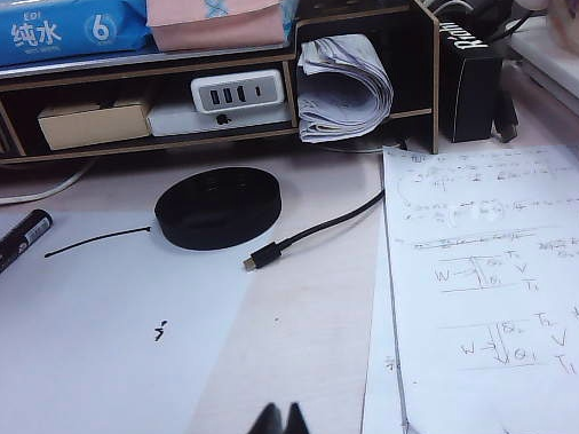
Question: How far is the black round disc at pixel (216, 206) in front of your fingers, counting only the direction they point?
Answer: ~30.3 centimetres

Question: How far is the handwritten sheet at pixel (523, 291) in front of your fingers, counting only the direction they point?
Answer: ~18.2 centimetres

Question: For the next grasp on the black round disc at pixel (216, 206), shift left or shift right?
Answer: left

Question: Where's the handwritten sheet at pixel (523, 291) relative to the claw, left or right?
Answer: right

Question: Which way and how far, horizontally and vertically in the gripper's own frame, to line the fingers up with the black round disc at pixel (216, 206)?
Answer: 9.5 centimetres left / 14.2 centimetres down

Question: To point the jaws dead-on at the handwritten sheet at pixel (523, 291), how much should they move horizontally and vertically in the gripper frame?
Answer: 11.9 centimetres right / 12.6 centimetres down

